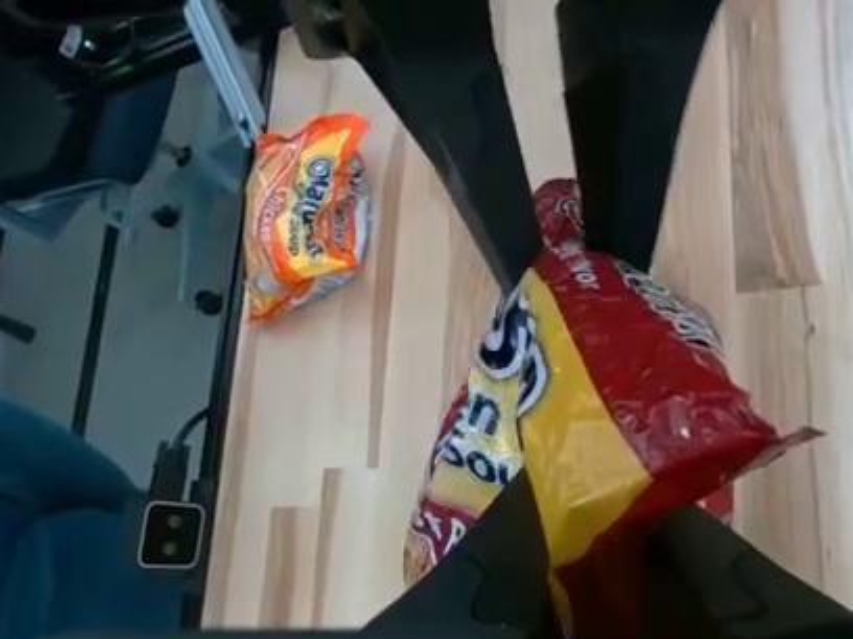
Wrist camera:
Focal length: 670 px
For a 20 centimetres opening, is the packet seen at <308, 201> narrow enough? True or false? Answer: true
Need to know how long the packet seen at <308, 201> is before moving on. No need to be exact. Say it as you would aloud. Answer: twelve centimetres
